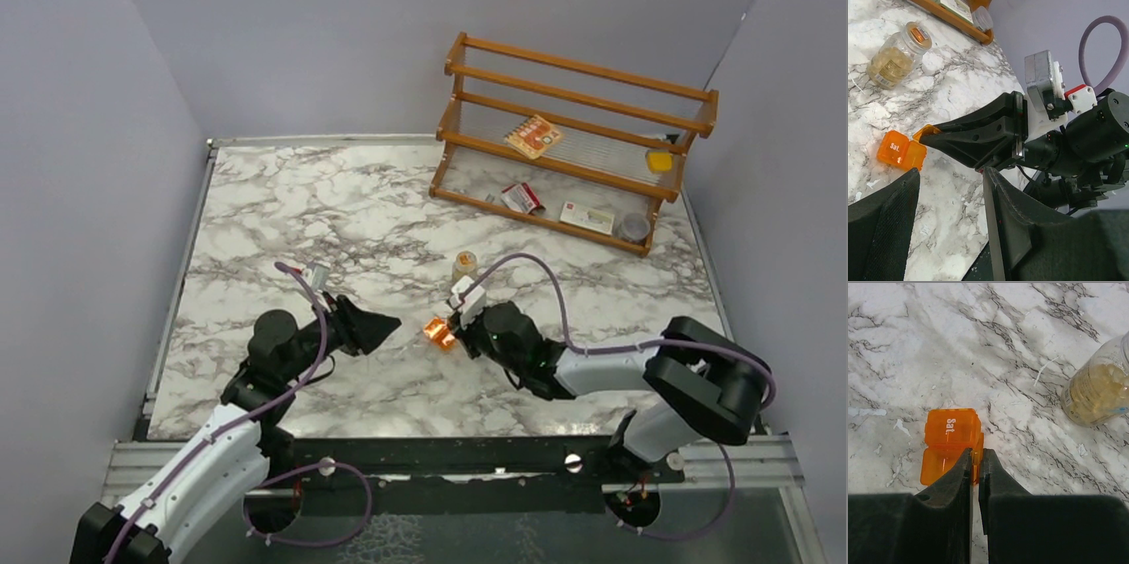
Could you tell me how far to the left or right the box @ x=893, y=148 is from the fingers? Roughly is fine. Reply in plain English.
8 cm left, more or less.
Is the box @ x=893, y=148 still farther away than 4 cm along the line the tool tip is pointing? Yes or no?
Yes
